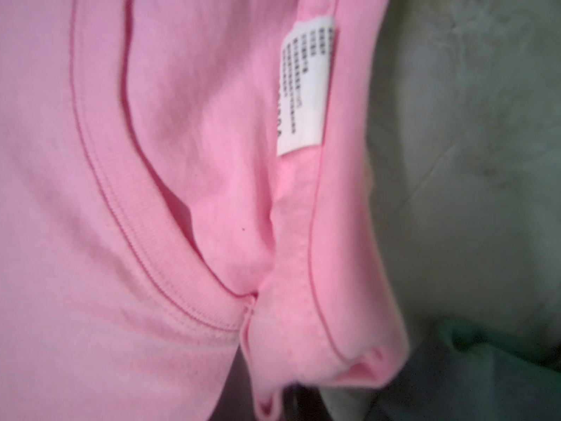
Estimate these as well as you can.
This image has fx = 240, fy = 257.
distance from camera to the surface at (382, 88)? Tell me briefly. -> About 82 millimeters from the camera.
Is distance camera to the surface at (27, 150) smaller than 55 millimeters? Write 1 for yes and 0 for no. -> 0
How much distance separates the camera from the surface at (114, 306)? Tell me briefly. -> Roughly 82 millimeters from the viewpoint.
